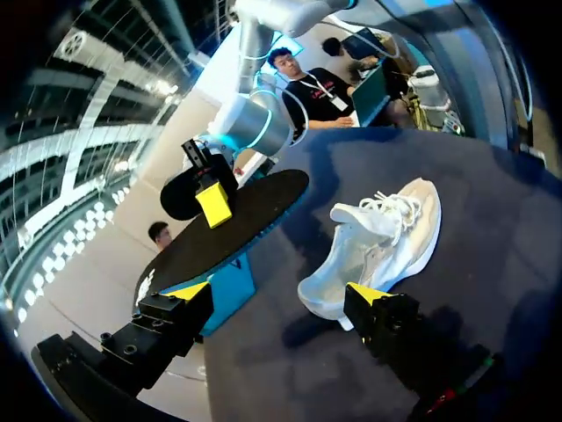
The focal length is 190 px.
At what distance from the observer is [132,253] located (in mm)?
1727

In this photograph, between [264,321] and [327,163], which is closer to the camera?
[264,321]

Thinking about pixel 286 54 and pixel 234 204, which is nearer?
pixel 234 204

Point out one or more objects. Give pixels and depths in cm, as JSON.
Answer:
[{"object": "insole", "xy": [229, 232], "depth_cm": 13.4}, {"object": "shoe", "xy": [378, 242], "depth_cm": 20.5}]

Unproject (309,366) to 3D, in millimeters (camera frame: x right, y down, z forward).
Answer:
(55, 275, 253)

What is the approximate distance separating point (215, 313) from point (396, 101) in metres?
1.412

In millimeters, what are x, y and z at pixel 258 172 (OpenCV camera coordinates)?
(-213, -435, 1869)

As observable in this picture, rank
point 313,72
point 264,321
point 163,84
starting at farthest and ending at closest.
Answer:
point 163,84 → point 313,72 → point 264,321

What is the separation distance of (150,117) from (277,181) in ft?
23.022

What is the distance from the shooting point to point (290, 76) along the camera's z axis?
3.544 feet

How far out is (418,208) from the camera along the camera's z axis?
0.215 m

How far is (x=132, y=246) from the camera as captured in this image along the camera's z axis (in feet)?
5.904

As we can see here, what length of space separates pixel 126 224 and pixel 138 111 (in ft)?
16.566

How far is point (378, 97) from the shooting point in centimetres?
78.0

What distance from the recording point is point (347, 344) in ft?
0.784

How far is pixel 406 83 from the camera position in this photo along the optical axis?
4.890ft

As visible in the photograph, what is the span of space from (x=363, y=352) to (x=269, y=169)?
6.017ft

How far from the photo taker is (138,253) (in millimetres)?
1820
